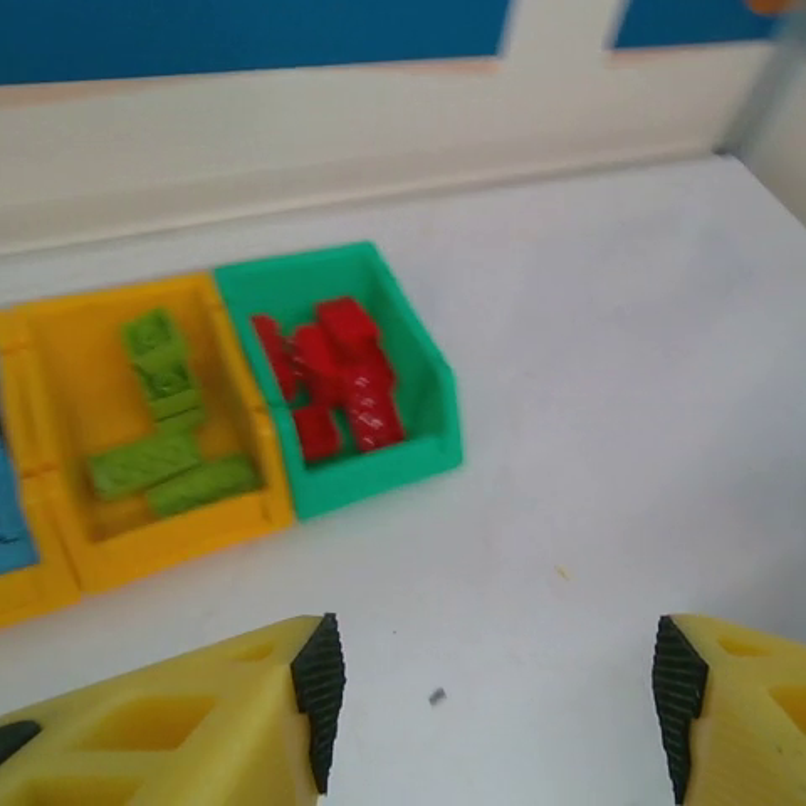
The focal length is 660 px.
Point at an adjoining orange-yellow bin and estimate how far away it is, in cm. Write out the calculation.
Pixel: (83, 390)
Edge pixels: (97, 292), (188, 557)
Span in the image = sqrt((188 - 97)^2 + (557 - 292)^2) = 280 px
Physical span: about 18.1 cm
Depth = focal length * physical span / span in the image = 660 * 18.1 / 280 = 42.7 cm
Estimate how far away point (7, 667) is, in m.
0.360
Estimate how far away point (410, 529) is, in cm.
45.9
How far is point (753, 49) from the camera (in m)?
0.771
